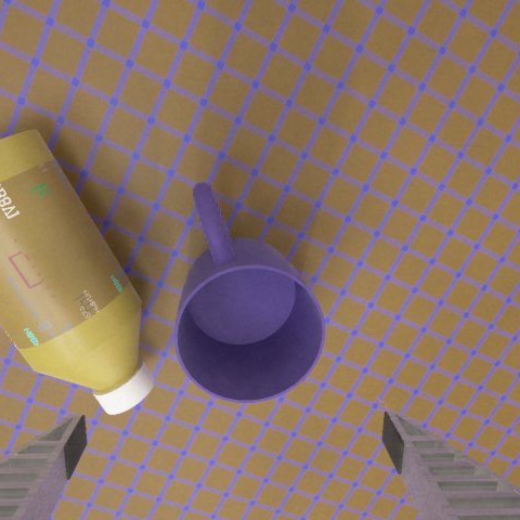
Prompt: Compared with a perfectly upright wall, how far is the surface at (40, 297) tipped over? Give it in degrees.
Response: Roughly 81°.

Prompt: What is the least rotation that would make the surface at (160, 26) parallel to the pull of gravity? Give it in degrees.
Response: Roughly 90°.

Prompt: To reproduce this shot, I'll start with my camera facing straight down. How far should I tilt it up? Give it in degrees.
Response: Roughly 19°.

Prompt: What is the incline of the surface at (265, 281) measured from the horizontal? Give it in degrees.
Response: Roughly 0°.

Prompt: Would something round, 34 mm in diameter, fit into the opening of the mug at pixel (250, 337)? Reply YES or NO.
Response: YES.

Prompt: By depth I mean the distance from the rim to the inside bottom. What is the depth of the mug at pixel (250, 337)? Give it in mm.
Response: Roughly 54 mm.

